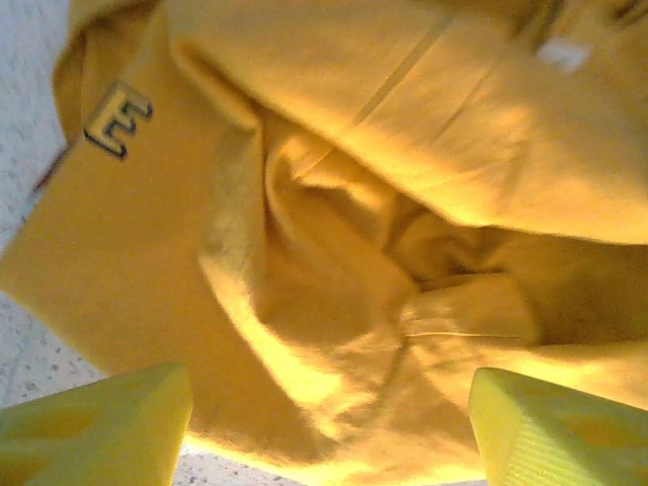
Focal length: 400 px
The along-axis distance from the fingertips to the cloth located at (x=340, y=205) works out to 94 millimeters.
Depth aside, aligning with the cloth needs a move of 4 millimeters right and 9 millimeters up.
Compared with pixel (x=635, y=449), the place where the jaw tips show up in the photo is higher.
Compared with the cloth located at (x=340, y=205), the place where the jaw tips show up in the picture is lower.
